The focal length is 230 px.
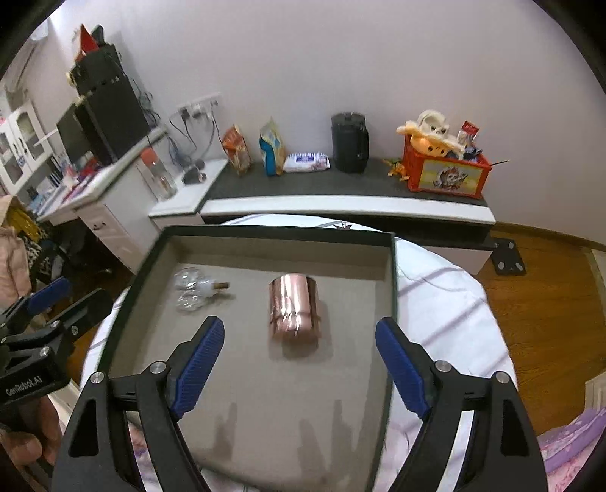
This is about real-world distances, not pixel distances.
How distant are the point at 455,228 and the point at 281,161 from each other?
0.765 metres

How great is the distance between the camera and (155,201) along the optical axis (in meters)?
0.973

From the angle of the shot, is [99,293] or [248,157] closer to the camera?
[99,293]

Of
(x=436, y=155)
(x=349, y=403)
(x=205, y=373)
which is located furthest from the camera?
(x=436, y=155)

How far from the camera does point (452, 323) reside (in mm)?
194

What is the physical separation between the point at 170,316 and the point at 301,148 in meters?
0.946

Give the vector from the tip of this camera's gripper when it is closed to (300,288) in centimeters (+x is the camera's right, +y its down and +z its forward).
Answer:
(0.0, -1.2, 7.0)

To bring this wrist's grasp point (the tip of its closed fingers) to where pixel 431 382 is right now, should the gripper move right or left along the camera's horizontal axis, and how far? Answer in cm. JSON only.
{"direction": "right", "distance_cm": 4.7}

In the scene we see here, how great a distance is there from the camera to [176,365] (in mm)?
73

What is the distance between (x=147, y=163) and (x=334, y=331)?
1.018 metres

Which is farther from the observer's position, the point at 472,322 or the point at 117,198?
the point at 117,198

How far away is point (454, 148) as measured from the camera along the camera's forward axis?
1.912ft

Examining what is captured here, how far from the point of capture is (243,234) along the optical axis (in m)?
0.254

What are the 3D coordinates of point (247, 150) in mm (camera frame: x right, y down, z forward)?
(-243, -522, 1012)

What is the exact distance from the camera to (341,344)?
0.208 meters

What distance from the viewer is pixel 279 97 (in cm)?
79.8

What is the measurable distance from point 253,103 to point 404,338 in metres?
1.050

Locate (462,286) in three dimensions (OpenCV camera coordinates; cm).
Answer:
(18.8, 3.1, 22.0)

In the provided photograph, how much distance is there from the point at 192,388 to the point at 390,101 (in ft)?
3.370

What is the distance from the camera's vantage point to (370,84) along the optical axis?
68.8 cm

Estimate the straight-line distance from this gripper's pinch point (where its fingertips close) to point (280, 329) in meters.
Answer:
0.059

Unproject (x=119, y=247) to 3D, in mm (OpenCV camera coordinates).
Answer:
(-890, -60, 910)

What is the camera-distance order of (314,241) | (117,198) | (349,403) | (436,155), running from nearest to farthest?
(349,403)
(314,241)
(436,155)
(117,198)

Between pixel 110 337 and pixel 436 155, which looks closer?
pixel 110 337

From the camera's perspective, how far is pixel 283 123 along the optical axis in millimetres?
897

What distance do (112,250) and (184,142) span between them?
68.3 centimetres

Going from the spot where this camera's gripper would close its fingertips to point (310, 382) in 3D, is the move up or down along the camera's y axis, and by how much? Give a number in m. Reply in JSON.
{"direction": "down", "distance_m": 0.075}
